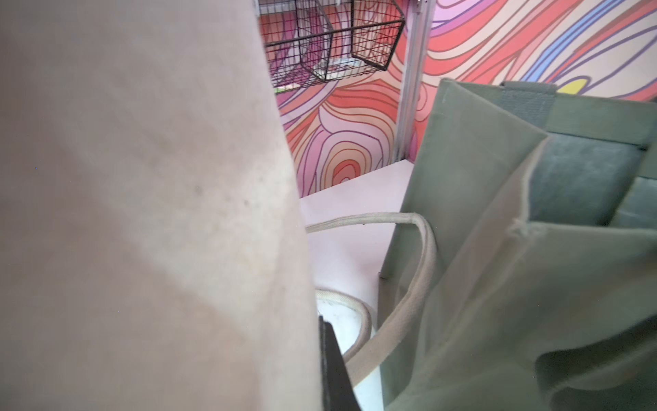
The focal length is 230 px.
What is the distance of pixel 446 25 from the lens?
50.0 centimetres

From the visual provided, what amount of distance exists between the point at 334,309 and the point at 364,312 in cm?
4.7

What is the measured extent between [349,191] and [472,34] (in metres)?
0.393

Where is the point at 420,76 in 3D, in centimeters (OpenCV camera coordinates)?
(26.4, -30.8, 58.8)

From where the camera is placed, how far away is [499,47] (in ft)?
1.417

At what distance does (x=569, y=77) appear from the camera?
0.365 meters

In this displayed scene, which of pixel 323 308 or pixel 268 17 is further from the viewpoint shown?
pixel 268 17

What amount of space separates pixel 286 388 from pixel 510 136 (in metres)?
0.135

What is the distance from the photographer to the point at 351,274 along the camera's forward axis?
16.58 inches

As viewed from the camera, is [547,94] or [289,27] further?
[289,27]

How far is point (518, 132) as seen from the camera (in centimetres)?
10.5

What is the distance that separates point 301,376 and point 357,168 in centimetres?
65.8

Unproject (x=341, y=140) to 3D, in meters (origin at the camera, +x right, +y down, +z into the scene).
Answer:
(0.064, -0.164, 0.623)

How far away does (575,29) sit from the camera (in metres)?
0.345

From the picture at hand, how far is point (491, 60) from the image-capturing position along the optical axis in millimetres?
449

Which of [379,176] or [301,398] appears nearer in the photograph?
[301,398]

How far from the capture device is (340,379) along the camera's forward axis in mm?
69

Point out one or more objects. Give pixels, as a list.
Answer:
- cream strap (423, 249)
